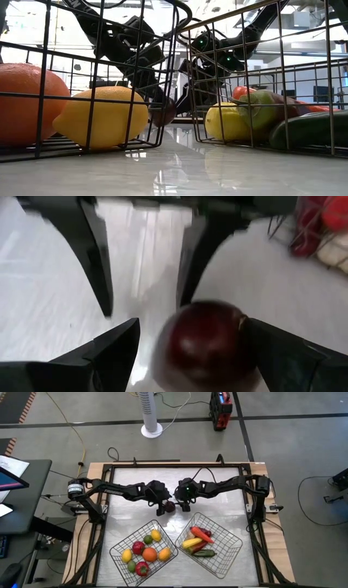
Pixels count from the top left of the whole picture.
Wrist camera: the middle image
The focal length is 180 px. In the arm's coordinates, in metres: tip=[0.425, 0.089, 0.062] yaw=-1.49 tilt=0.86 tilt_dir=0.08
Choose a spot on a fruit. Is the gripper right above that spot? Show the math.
Fruit: at (206, 343)
Spot straight below the gripper: (192, 326)
Error right in the picture ~ 0.006 m
Error up in the picture ~ -0.014 m
Picture right, in the arm's axes = (cos(yaw), sin(yaw)) = (cos(-1.49), sin(-1.49)) = (0.081, -0.997)
Picture up, in the arm's axes = (-sin(yaw), cos(yaw)) = (0.997, 0.081)
Move = error right * picture right + error up * picture up = 0.006 * (0.081, -0.997) + (-0.014) * (0.997, 0.081) = (-0.013, -0.007) m
Goal = tip + move = (0.425, 0.089) + (-0.013, -0.007) = (0.412, 0.082) m
Length of the move = sqrt((-0.013)**2 + (-0.007)**2) = 0.015 m
Lined up (within 0.02 m)? 0.015 < 0.02, so yes
